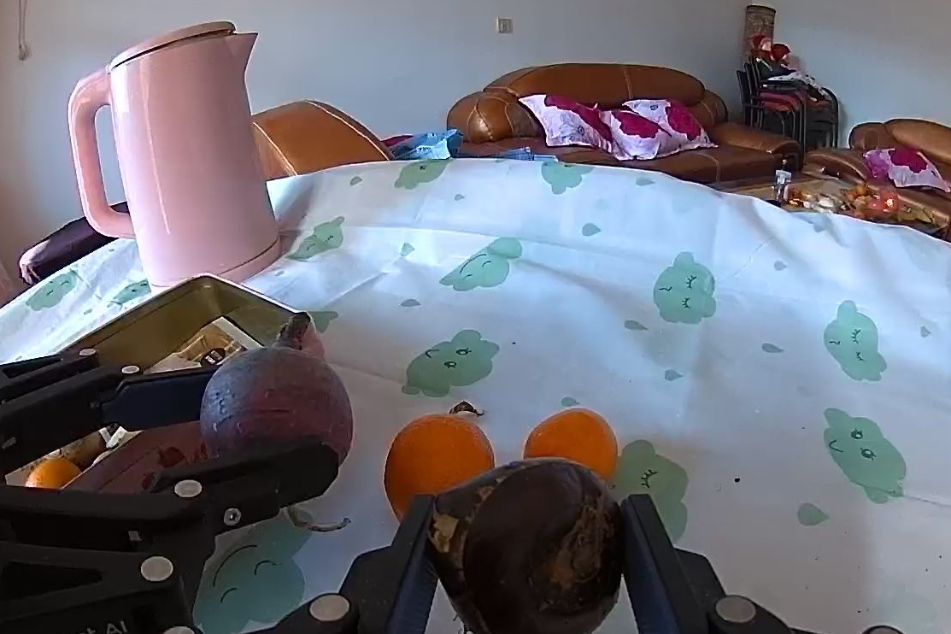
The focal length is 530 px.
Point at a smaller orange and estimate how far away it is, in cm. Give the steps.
Location: (580, 437)
Edge pixels: (535, 427), (618, 450)
Span in pixels = √((618 - 535)² + (450 - 427)²) = 86 px
True span ≈ 3.2 cm
Depth = focal length · true span / span in pixels = 530 · 3.2 / 86 = 19.7 cm
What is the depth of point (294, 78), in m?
2.00
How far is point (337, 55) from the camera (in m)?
2.07
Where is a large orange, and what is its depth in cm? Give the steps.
Location: (437, 453)
Edge pixels: (385, 482), (479, 429)
Span in pixels = √((479 - 385)² + (482 - 429)²) = 108 px
True span ≈ 3.7 cm
Depth = focal length · true span / span in pixels = 530 · 3.7 / 108 = 18.2 cm
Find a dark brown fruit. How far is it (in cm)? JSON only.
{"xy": [523, 549], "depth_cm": 9.4}
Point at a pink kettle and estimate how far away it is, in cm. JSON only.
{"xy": [201, 214], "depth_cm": 35.6}
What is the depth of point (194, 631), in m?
0.07
